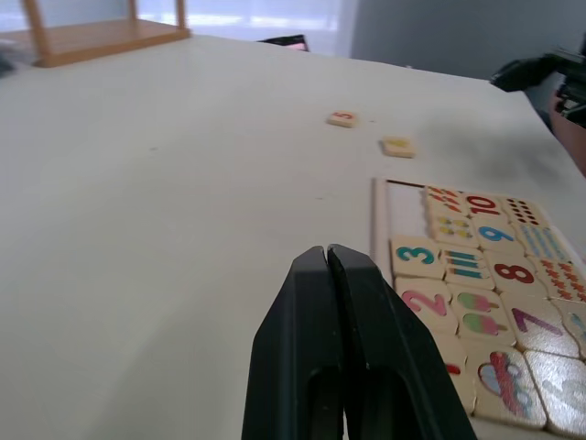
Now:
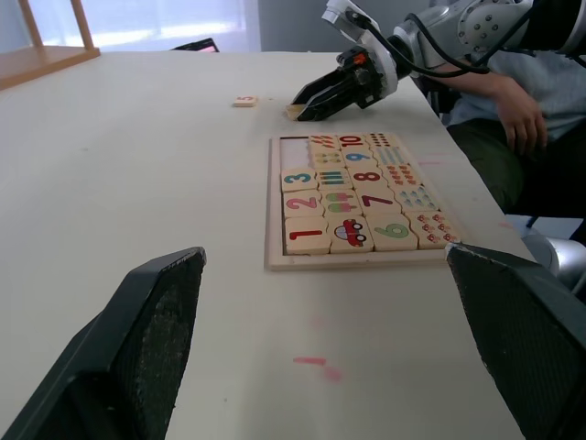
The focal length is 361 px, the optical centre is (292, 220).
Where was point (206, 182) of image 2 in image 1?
[291, 232]
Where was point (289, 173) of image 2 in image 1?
[403, 243]
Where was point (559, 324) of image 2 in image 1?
on the gripper
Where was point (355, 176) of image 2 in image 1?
[497, 268]
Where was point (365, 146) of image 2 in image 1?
[504, 218]
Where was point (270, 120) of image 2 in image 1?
[373, 151]
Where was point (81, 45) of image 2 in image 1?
[174, 23]
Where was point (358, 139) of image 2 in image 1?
[492, 205]
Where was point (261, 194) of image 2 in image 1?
hidden
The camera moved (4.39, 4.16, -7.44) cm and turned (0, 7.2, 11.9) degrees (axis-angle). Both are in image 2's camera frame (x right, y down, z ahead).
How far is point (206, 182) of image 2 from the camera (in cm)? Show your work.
In image 1: (291, 232)
Lens distortion: small
Without the rotation = (291, 232) rotated by (0, -7.2, -11.9) degrees = (248, 237)
Disparity in y = 237 - 182 = 55 px
Pixels from centre = 237 - 220 = 17 px
Depth = (focal length × move down - pixels from centre × move ahead) / disparity = (361 × 4.16 - 17 × (-7.44)) / 55 = (1501.76 - (-126.48)) / 55 = 1628.24 / 55 = 29.6 cm
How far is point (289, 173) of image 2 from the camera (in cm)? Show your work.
In image 1: (403, 243)
Lens distortion: small
Without the rotation = (403, 243) rotated by (0, -7.2, -11.9) degrees = (358, 224)
Disparity in x = 358 - 289 = 69 px
Pixels from centre = 358 - 292 = 66 px
Depth = (focal length × move right - pixels from centre × move ahead) / disparity = (361 × 4.39 - 66 × (-7.44)) / 69 = (1584.79 - (-491.04)) / 69 = 2075.83 / 69 = 30.1 cm
